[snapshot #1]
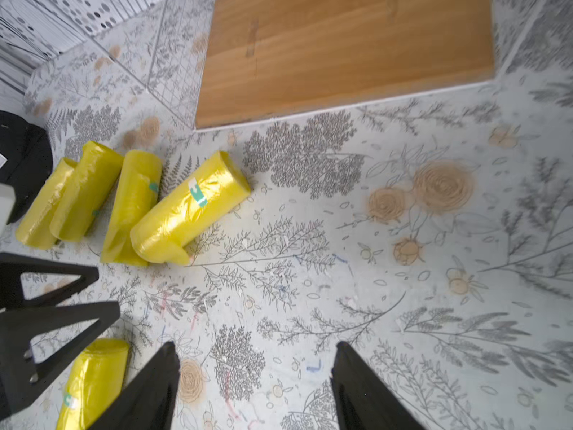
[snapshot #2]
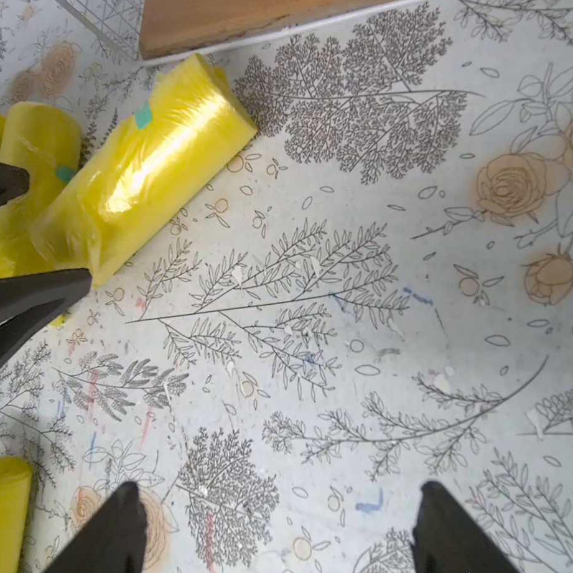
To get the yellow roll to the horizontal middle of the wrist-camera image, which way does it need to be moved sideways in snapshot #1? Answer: Right.
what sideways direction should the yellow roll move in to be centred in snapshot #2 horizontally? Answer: Right.
